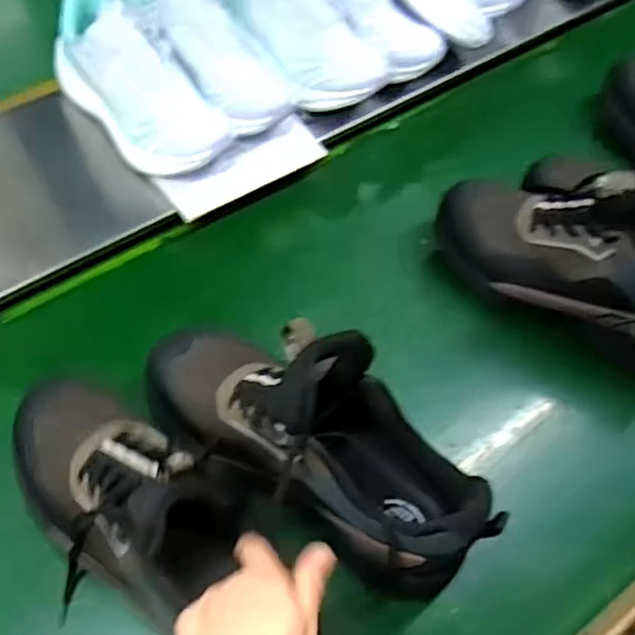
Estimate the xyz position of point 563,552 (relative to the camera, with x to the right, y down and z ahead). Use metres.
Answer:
(0.262, 0.258, 0.704)

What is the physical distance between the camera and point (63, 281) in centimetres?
65.2

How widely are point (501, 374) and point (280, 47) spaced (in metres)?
0.44

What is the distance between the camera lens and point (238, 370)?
54.8 centimetres

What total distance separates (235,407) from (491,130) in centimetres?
57.5

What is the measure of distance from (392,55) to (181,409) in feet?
1.66

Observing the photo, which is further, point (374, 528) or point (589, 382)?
point (589, 382)

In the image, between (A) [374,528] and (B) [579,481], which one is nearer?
(A) [374,528]

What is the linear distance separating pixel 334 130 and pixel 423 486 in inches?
17.91

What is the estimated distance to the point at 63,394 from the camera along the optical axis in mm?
542

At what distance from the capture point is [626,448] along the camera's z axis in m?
0.71

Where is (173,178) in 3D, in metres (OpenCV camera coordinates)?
(-0.160, -0.142, 0.739)

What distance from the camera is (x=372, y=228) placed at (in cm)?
80.1

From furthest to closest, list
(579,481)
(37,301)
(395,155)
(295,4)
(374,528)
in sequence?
(395,155) > (295,4) > (579,481) > (37,301) > (374,528)

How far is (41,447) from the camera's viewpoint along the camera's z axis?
0.49m

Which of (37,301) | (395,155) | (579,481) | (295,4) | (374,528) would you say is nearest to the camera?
(374,528)

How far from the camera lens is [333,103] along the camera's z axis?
807 millimetres

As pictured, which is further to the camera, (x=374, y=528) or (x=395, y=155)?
(x=395, y=155)

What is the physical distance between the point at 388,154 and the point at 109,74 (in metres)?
0.35

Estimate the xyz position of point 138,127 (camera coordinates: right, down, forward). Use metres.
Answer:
(-0.189, -0.188, 0.710)

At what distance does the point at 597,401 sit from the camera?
0.72 metres

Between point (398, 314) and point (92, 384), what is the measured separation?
0.34 metres

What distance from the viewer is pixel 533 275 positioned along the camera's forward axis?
71.0 centimetres
